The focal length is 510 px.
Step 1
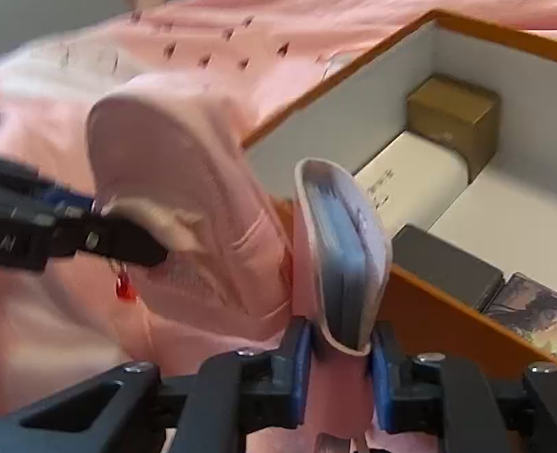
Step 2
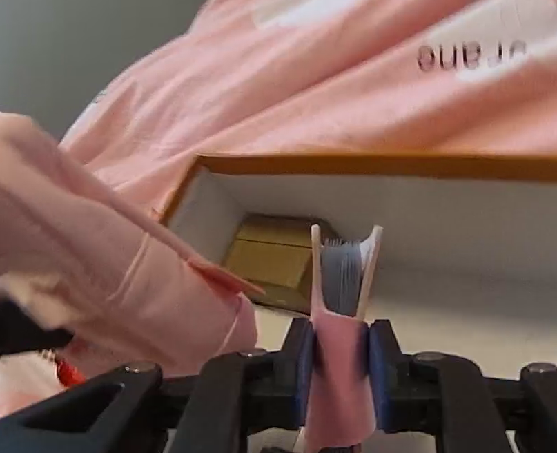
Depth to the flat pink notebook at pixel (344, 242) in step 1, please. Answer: approx. 5.0 inches
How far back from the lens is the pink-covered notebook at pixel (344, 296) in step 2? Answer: approx. 5.0 inches
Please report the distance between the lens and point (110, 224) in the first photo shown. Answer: approx. 7.8 inches
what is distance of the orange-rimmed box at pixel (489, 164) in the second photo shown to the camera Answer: approx. 7.3 inches
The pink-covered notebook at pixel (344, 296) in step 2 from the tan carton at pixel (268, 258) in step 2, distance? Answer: approx. 6.4 inches
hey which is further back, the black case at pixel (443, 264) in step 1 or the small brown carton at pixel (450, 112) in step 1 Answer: the small brown carton
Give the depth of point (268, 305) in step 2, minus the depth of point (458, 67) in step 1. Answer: -1.9 inches
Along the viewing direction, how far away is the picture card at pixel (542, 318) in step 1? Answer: approx. 9.8 inches
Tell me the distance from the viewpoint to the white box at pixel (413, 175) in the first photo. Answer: approx. 13.6 inches
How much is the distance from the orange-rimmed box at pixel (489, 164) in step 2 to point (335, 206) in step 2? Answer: approx. 3.7 inches
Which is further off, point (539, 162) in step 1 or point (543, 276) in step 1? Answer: point (539, 162) in step 1
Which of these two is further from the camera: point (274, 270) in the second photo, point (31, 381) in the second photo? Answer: point (31, 381) in the second photo
